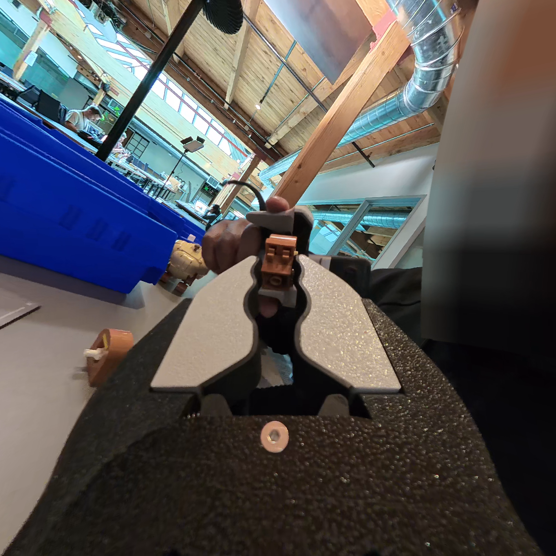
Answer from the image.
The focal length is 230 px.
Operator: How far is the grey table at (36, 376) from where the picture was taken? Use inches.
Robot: Around 5.7 in.
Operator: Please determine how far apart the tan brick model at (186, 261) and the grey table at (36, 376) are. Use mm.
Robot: Around 254 mm.
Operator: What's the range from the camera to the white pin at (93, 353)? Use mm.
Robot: Around 170 mm.
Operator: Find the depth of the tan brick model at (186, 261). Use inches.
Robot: Around 15.1 in.
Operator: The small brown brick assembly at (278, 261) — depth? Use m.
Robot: Around 0.128 m.
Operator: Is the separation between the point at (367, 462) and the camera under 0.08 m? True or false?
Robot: True.
